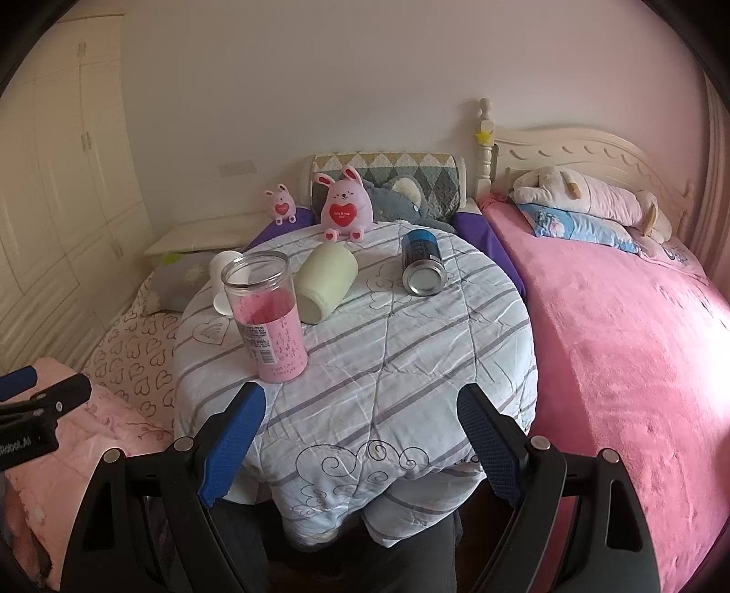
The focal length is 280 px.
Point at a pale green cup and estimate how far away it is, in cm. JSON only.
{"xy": [326, 282], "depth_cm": 36.5}
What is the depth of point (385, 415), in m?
0.262
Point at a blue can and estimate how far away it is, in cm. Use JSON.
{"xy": [422, 268], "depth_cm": 38.4}
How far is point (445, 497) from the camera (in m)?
0.268
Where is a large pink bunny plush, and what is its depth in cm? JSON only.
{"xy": [345, 210], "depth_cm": 55.6}
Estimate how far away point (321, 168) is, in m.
1.172
